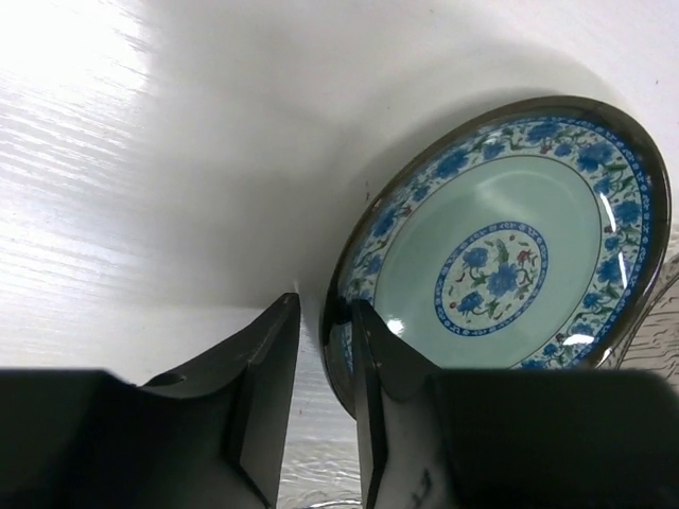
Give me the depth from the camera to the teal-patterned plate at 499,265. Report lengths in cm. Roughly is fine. 17 centimeters
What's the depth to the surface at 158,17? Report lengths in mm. 103 millimeters
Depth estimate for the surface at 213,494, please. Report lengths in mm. 67 millimeters
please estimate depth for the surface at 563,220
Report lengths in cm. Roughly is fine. 16 centimeters
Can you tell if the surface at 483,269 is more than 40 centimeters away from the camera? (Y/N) N
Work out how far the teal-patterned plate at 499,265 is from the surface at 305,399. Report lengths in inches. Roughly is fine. 4 inches
